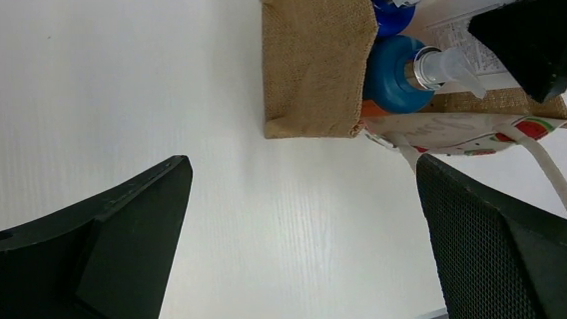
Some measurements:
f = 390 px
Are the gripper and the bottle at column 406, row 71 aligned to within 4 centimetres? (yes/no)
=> No.
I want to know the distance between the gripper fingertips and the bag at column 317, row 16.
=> Roughly 17.4 centimetres.
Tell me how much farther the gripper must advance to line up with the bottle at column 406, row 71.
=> Roughly 10.3 centimetres.
